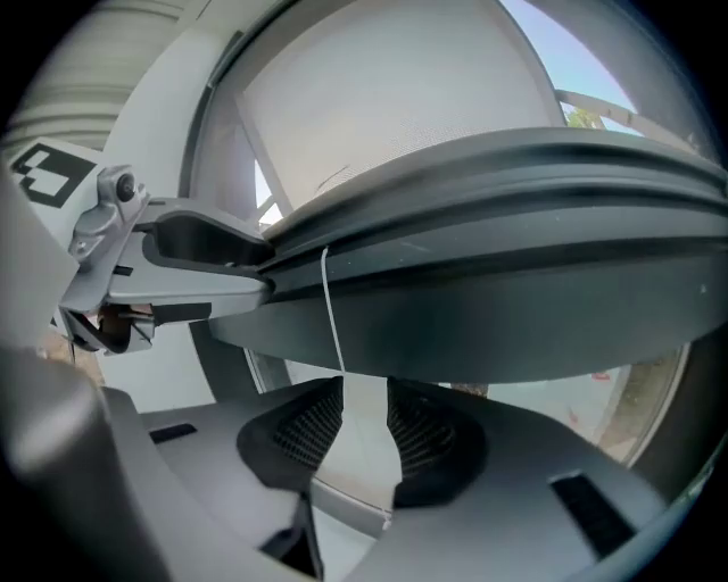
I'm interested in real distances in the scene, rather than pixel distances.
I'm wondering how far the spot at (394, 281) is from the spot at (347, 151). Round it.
Around 0.46 m, point to point.
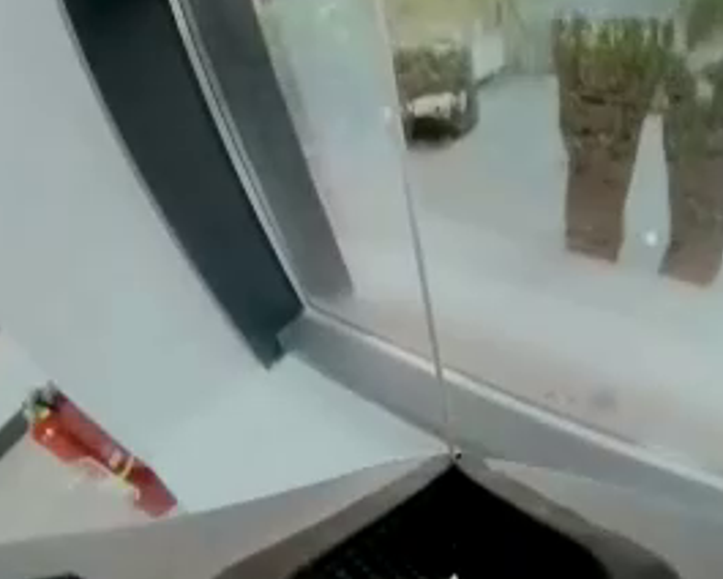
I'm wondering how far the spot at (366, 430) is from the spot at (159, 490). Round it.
Around 0.74 m, point to point.
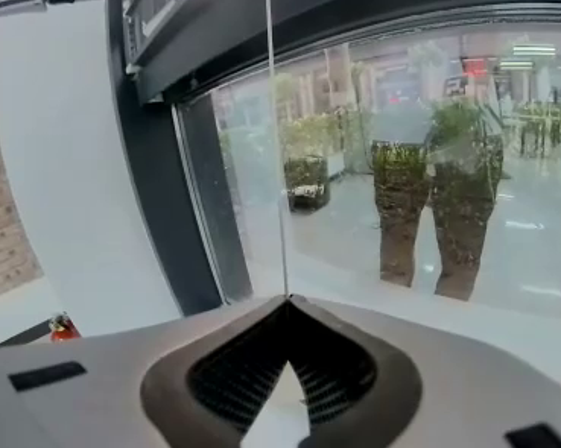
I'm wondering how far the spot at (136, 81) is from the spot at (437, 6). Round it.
Around 0.52 m, point to point.
